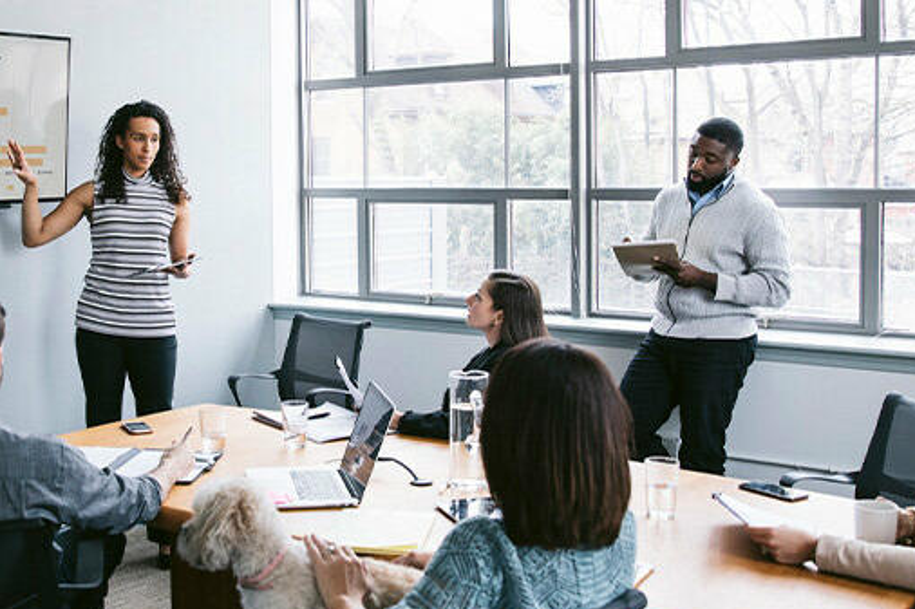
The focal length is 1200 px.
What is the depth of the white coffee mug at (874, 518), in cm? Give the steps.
Opposite edges: (853, 521), (899, 521)
True size ~ 8.1 cm
Size in pixels = 899 - 853 = 46 px
Distance = focal length * true size / size in pixels = 1200 * 8.1 / 46 = 211.3 cm
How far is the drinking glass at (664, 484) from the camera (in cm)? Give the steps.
Opposite edges: (662, 456), (662, 521)
True size ~ 12.9 cm
Size in pixels = 521 - 456 = 65 px
Distance = focal length * true size / size in pixels = 1200 * 12.9 / 65 = 238.2 cm
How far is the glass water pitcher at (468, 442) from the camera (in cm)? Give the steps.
Opposite edges: (468, 371), (467, 499)
True size ~ 28.6 cm
Size in pixels = sqrt((468 - 467)**2 + (499 - 371)**2) = 128 px
Distance = focal length * true size / size in pixels = 1200 * 28.6 / 128 = 268.1 cm
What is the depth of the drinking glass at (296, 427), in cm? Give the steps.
Opposite edges: (294, 399), (294, 449)
True size ~ 12.9 cm
Size in pixels = 449 - 399 = 50 px
Distance = focal length * true size / size in pixels = 1200 * 12.9 / 50 = 309.6 cm
